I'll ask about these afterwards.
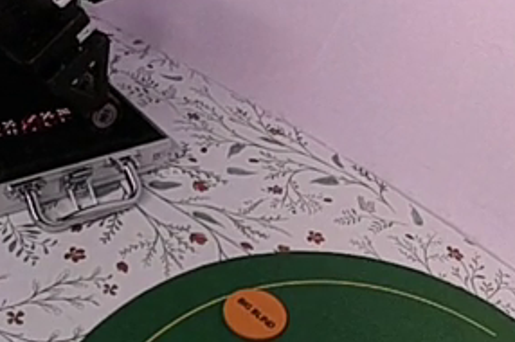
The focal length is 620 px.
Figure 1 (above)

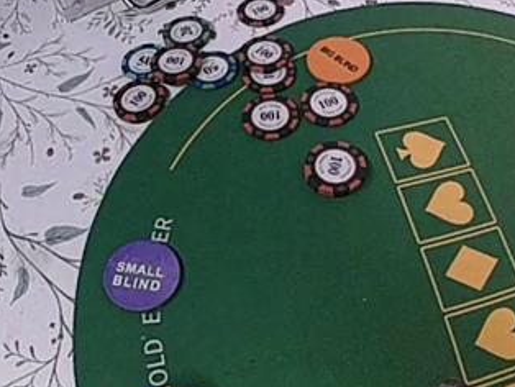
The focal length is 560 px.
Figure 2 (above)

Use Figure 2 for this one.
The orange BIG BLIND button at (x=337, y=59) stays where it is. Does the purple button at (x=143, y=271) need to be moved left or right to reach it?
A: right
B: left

A

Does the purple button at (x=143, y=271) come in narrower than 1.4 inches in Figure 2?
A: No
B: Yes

A

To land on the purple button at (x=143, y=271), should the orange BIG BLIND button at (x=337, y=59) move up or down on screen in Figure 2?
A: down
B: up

A

